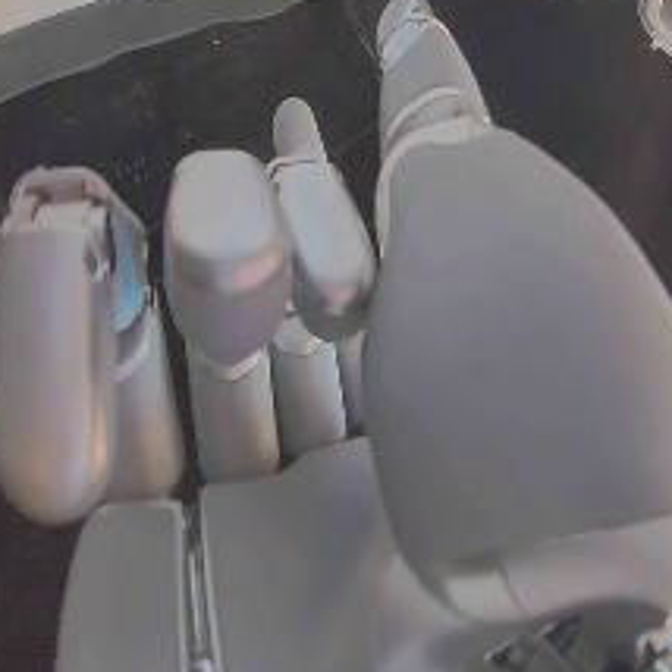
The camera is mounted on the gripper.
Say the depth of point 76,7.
19.2 cm
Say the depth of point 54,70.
23.0 cm
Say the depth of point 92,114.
65.7 cm
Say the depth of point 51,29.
19.6 cm
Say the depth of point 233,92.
74.5 cm
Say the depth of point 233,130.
75.8 cm
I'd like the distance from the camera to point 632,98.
73.9 cm
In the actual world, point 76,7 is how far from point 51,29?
2.0 cm
